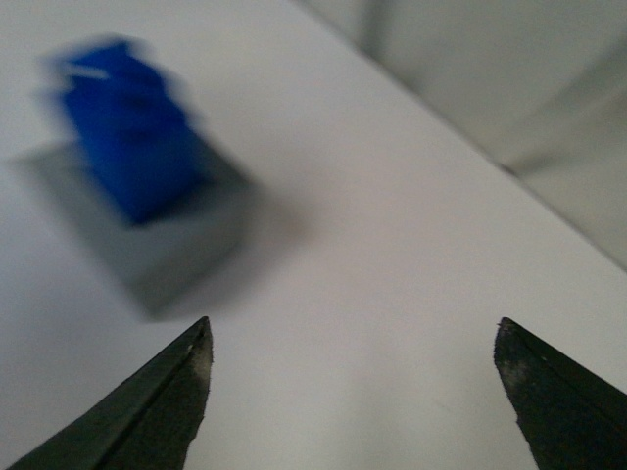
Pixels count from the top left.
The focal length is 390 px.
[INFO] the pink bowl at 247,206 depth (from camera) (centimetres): not in the image
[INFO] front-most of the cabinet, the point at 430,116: no cabinet visible
[INFO] the point at 100,154–the gray cube at 167,259 distance (centimetres): 6
[INFO] distance camera to the blue block (centimetres): 16
[INFO] the point at 589,428–the point at 277,443 distance (centimetres): 21
